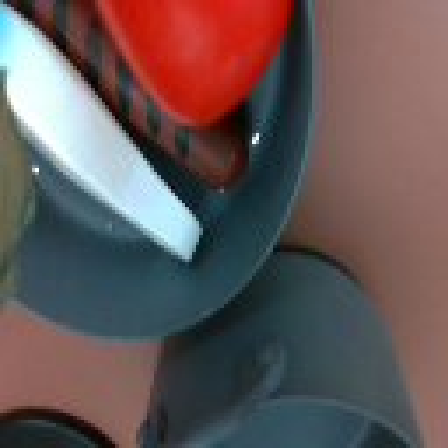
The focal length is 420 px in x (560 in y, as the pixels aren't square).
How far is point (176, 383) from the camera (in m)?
0.154
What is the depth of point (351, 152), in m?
0.163
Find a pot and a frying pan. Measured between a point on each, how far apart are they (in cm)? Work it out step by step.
Pot: pixel (281, 393), depth ≈ 13.0 cm
Frying pan: pixel (264, 229), depth ≈ 13.8 cm
Offset across the image ≈ 3.8 cm
Depth offset = 13.8 - 13.0 = 0.8 cm
Total distance = √(offset across the image² + depth offset²) = √(3.8² + 0.8²) = 3.9 cm
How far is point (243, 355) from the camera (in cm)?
14.1
